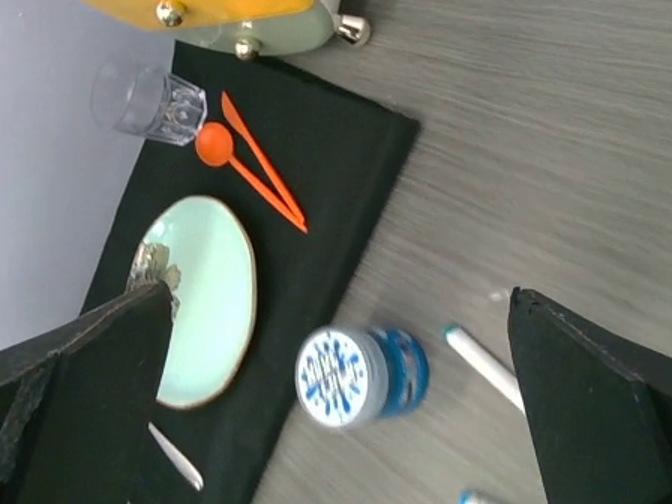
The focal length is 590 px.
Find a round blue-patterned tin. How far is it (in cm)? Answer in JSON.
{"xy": [359, 377], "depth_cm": 36.6}
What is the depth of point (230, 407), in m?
0.52
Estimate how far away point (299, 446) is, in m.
0.48
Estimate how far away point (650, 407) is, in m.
0.08
